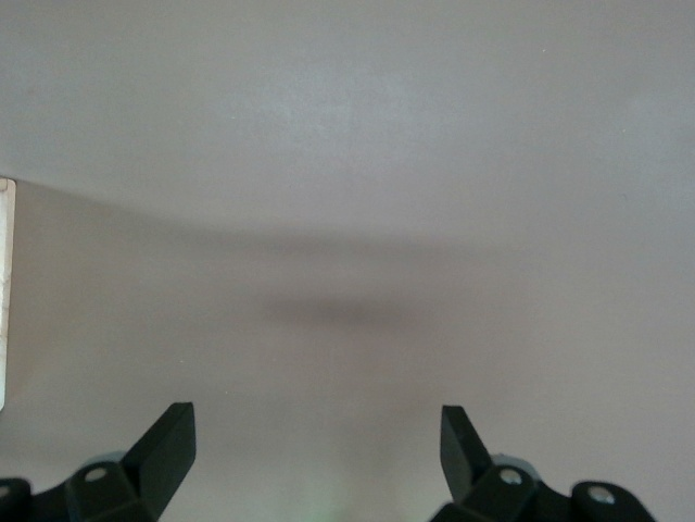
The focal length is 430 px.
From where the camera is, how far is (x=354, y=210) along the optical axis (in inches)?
21.61

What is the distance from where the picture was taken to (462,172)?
538 mm

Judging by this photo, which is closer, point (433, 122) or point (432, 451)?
point (433, 122)

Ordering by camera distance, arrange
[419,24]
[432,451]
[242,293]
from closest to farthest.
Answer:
[419,24]
[242,293]
[432,451]

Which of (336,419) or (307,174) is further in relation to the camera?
(336,419)

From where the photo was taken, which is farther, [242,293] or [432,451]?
[432,451]

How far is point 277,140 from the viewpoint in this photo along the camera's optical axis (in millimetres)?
527

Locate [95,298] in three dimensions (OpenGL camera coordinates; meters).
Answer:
(-0.383, -0.060, -0.642)

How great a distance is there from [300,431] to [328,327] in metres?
0.16

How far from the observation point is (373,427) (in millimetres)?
622

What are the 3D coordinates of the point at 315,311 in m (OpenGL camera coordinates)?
(-0.052, -0.072, -0.581)

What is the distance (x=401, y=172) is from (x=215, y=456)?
52.1 cm

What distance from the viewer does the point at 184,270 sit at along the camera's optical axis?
56.1 centimetres

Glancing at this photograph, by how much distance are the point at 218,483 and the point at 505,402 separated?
44.5 cm

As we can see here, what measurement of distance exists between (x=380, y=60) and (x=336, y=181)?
0.15 meters

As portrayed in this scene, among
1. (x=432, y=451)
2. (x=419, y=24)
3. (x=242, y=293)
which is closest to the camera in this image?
(x=419, y=24)

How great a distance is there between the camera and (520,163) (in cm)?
53.8

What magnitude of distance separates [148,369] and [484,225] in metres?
0.54

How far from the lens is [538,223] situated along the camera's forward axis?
555 millimetres

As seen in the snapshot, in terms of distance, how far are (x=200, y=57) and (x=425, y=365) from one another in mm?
486

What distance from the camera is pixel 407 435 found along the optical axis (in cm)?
63.0

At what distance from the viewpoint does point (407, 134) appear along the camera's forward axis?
527mm

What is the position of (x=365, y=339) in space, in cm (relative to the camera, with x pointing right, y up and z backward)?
(1.5, -11.2, -59.2)
